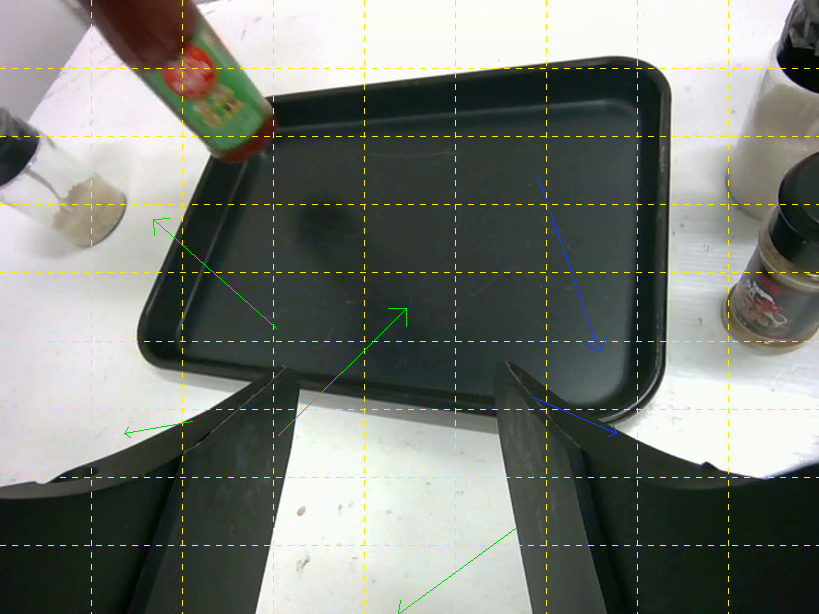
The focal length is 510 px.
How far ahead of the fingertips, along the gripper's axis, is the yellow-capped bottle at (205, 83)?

21.4 centimetres

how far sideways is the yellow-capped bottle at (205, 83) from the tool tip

left 11.6 centimetres

